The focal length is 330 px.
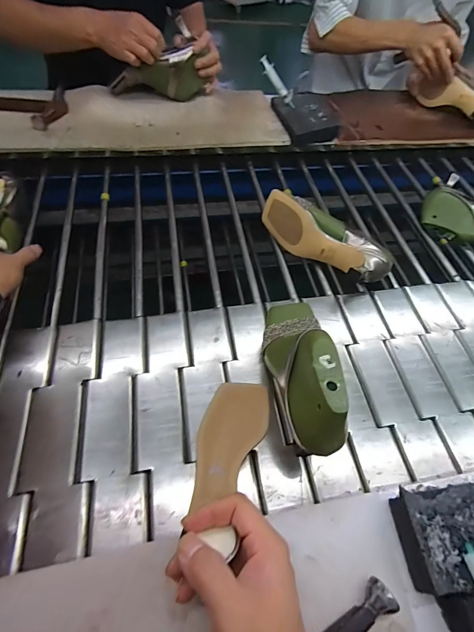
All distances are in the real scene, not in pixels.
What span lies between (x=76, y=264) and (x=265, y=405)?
66.0cm

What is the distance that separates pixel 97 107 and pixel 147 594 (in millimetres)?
870

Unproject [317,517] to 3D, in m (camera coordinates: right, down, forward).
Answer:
(0.082, 0.206, 0.334)

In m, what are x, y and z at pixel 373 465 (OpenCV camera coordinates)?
(0.171, 0.187, 0.408)

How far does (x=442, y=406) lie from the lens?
462 mm

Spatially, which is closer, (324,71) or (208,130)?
(208,130)

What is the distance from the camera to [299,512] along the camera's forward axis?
1.110 ft

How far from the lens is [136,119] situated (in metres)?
0.727

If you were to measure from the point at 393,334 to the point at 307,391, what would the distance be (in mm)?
259

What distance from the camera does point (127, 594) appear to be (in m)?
0.286

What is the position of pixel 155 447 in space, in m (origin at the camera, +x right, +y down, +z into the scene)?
(-0.101, 0.163, 0.404)

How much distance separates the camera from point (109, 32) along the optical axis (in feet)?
2.177

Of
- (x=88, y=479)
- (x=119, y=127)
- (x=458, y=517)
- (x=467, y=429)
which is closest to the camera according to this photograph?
(x=458, y=517)

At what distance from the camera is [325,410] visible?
0.316 m

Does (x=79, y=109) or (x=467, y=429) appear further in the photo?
(x=79, y=109)

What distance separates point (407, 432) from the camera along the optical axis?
1.424 feet

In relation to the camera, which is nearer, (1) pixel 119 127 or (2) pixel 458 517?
(2) pixel 458 517

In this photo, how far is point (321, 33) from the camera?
0.852 m

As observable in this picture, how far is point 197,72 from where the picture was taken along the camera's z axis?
739mm

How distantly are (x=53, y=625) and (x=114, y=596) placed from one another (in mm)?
50

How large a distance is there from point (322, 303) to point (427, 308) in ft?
0.604

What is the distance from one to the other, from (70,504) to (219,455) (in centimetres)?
17.9

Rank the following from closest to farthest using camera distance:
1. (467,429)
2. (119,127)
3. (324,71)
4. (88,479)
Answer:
(88,479) → (467,429) → (119,127) → (324,71)
